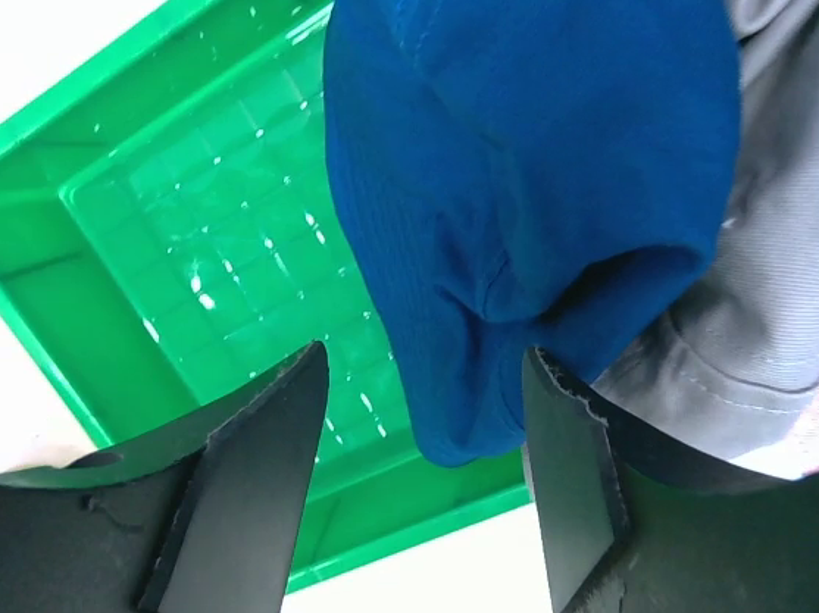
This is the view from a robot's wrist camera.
Input: how far do the fingers have to go forward to get to the green bin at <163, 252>
I need it in cm. No need to be exact. Leave out the unit.
Output: 13
Input: How far laterally do the gripper fingers have to travel to be aligned with the green bin in cm? No need to be exact. Leave out the unit. Positive means right.
Output: -15
Input: For alignment with the fabric at <471, 41>, is a left correction of the hand required?
Output: no
